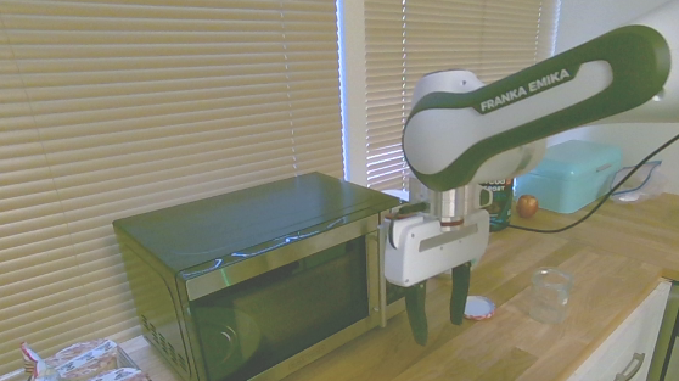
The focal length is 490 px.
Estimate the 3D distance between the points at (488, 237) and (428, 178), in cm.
25.6
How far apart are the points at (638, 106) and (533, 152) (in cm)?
16.2
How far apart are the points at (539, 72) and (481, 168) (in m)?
0.109
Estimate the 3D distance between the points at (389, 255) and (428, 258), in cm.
5.5
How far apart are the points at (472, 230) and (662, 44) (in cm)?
36.7
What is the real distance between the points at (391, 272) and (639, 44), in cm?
35.0
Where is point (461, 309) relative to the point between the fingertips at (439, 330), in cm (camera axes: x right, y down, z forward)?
3.4, -2.8, 1.6
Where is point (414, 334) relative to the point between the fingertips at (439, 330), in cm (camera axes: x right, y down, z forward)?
-3.8, -0.1, -3.3
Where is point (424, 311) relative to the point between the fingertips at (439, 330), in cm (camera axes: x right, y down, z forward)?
-2.7, -3.5, -5.6
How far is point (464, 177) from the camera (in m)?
0.478
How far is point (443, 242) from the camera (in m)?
0.639
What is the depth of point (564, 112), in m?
0.398
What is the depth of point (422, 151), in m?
0.482
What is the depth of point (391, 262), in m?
0.597
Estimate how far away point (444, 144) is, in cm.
46.7
